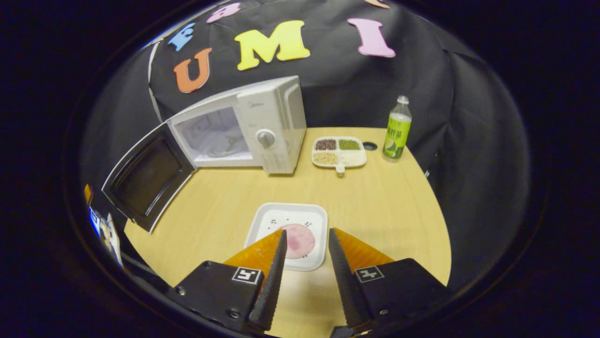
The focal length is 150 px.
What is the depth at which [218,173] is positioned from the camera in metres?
0.455

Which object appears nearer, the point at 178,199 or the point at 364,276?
the point at 364,276

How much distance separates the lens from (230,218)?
311 mm

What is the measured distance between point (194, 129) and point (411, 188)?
71.1 cm

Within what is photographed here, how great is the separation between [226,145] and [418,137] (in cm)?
93.2

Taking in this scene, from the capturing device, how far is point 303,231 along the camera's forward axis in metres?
0.265

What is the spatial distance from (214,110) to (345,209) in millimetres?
402

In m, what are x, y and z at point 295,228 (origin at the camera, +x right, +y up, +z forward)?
(-0.012, -0.122, 0.272)

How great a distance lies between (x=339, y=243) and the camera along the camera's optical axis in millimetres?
113

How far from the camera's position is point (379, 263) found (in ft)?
0.249

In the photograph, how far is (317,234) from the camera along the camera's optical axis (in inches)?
10.14

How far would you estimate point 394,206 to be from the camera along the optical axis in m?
0.270

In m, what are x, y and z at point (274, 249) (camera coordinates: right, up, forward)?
(-0.023, -0.071, 0.107)

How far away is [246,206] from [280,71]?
65.2 centimetres

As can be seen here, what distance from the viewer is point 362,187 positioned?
0.327m

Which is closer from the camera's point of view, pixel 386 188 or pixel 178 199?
pixel 386 188

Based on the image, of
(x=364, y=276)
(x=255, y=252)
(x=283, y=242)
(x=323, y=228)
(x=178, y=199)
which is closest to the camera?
(x=364, y=276)

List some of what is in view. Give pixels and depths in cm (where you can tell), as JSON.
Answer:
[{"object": "microwave", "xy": [243, 129]}, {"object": "green bottle", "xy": [396, 129], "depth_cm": 30.6}, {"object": "white square plate", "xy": [275, 216], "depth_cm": 30.3}]
